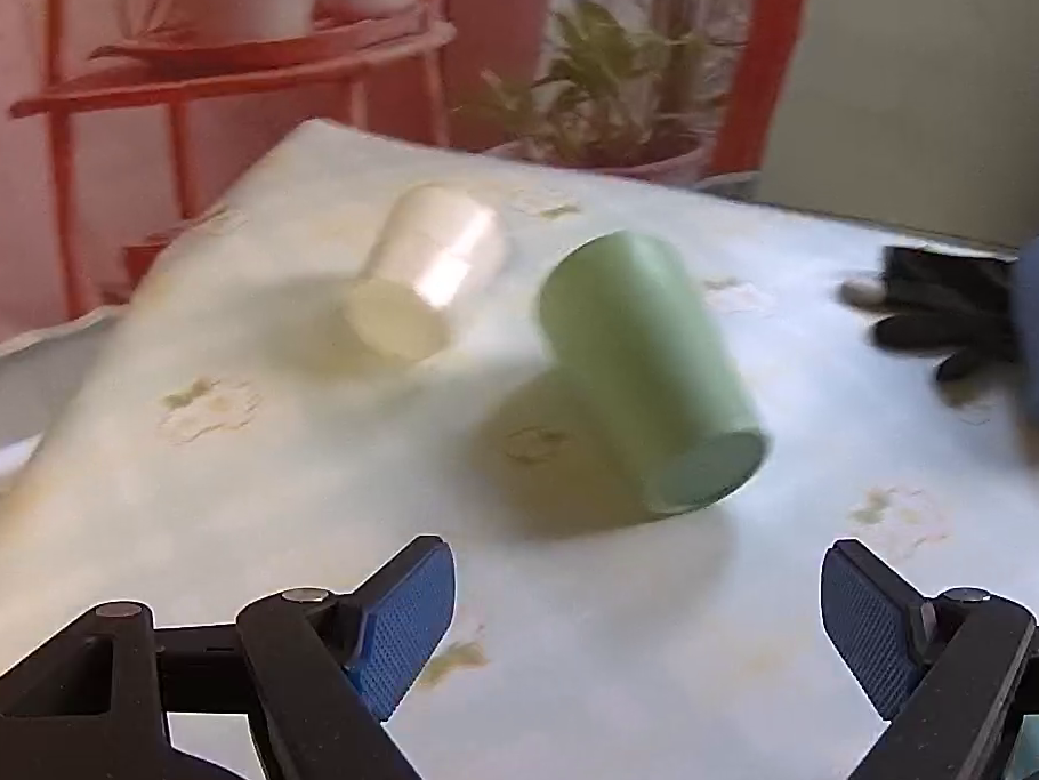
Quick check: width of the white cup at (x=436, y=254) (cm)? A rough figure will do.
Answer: About 5 cm, judging by the image.
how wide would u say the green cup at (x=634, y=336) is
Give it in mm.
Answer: My estimate is 58 mm.
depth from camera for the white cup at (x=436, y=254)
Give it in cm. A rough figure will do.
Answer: About 35 cm.
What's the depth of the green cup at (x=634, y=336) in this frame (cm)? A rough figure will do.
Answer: That's 32 cm.
